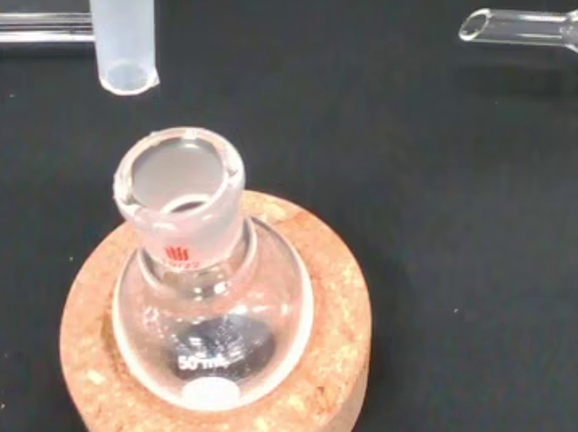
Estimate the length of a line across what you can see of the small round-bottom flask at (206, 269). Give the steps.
True size ≈ 4.5 cm
Endpoints: (123, 269), (305, 269)
Size in the image = 305 - 123 = 182 px
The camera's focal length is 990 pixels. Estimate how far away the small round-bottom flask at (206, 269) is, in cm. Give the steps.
Distance from the camera = focal length * true size / size in the image = 990 * 4.5 / 182 = 24.5 cm
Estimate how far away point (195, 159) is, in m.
0.210
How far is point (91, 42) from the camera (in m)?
0.353
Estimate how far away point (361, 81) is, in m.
0.341
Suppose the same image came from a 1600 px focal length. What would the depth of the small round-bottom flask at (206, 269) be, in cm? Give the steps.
Distance from the camera = focal length * true size / size in the image = 1600 * 4.5 / 182 = 39.6 cm
